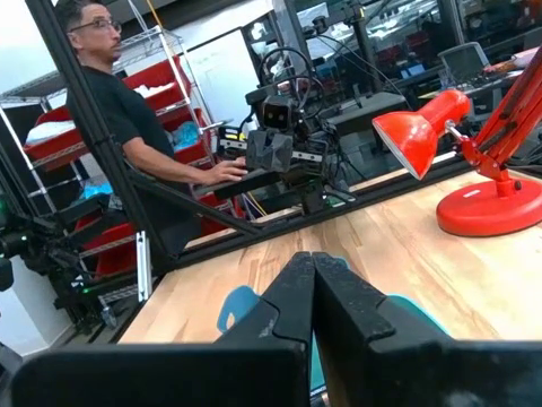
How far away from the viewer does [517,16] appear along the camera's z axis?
125.53 inches

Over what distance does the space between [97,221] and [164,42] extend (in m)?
2.104

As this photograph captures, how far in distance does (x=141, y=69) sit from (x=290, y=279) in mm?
2830

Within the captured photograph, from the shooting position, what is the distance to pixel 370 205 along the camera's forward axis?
75.4 centimetres

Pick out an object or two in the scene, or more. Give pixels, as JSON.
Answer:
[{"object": "dark shirt", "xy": [127, 124]}]

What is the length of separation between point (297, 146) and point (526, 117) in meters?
0.322

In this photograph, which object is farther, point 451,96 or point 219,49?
point 219,49

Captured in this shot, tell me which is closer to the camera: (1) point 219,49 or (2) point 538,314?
(2) point 538,314

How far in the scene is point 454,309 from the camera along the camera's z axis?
37.4 cm

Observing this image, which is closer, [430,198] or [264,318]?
[264,318]

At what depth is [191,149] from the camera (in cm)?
245.5

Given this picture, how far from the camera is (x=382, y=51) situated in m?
3.321

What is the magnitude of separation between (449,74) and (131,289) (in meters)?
2.983

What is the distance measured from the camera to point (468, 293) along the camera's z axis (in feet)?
1.275

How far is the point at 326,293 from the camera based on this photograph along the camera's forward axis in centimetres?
8.1

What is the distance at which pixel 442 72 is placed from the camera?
10.035ft

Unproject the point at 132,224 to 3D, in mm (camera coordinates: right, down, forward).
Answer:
(-296, 45, 790)

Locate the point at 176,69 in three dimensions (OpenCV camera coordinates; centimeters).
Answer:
(-63.3, -90.1, 247.7)
